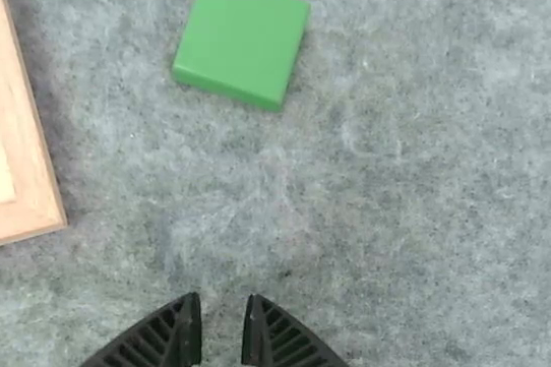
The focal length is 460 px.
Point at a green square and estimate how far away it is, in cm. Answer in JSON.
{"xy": [243, 45], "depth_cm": 14.3}
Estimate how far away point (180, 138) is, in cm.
14.8
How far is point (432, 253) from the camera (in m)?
0.158
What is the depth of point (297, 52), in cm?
14.7
